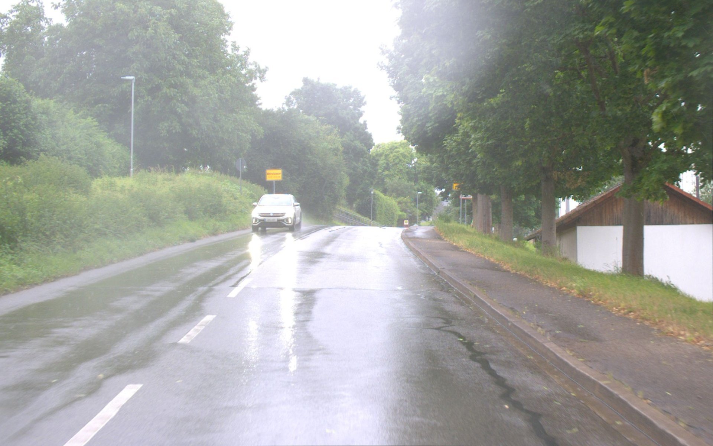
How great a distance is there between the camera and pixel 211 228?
44740mm

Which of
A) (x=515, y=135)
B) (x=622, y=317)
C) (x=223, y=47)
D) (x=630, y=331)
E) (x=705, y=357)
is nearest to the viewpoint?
(x=705, y=357)

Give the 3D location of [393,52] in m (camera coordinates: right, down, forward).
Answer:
(1.67, -6.93, 53.48)

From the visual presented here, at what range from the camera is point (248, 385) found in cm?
1035

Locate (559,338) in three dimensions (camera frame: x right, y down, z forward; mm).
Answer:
(2151, 1251, 13329)

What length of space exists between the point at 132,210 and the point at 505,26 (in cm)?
1563

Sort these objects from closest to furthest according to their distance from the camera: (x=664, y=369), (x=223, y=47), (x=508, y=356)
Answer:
(x=664, y=369), (x=508, y=356), (x=223, y=47)

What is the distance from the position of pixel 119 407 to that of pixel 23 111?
150ft

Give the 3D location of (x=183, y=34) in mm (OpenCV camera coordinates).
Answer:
(-9320, -9971, 69405)

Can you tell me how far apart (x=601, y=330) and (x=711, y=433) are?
6124mm

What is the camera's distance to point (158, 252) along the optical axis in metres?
32.6

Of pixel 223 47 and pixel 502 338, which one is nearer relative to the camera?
pixel 502 338

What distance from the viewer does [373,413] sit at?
30.2ft

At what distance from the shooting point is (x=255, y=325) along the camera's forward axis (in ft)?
49.2

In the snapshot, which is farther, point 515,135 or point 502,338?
point 515,135

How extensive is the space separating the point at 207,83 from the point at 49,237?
47325 mm

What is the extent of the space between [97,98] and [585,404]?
210ft

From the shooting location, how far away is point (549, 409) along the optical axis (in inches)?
373

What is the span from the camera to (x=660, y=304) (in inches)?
611

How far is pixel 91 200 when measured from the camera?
103 ft

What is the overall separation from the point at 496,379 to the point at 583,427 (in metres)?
2.24

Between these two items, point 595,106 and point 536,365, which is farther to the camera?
point 595,106

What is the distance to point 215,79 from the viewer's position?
70.6m
